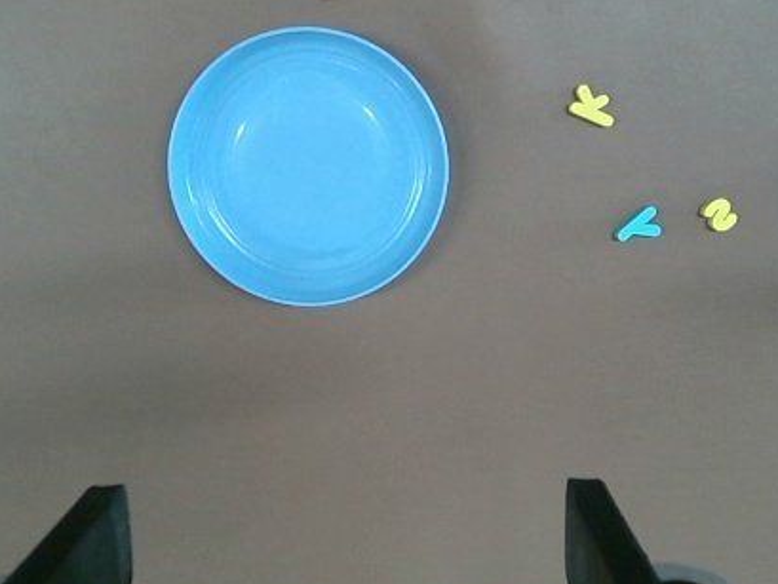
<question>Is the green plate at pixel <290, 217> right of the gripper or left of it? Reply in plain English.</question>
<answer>I don't see any green plate in this image.</answer>
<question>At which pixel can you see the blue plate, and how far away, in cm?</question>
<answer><311, 164>, 53.6 cm</answer>
